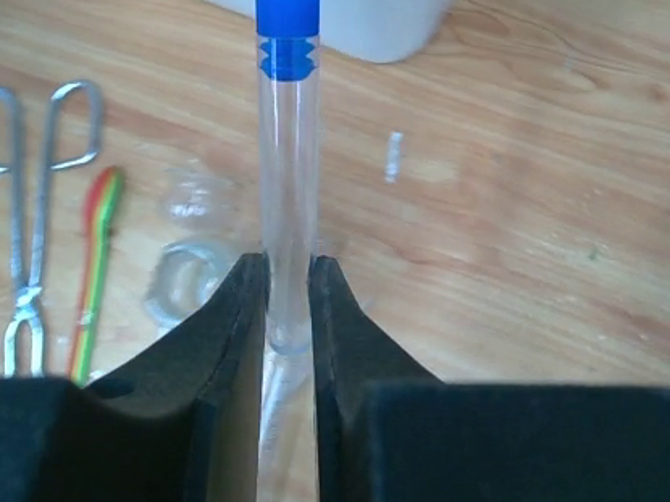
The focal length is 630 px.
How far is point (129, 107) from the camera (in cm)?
34.2
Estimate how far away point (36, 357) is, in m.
0.32
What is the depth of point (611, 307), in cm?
29.7
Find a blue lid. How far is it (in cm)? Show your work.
Pixel: (284, 8)
Edge pixels: (255, 12), (318, 12)
Apparent span = 318 - 255 = 63 px
True span ≈ 1.2 cm
Distance = focal length * true span / apparent span = 630 * 1.2 / 63 = 12.0 cm
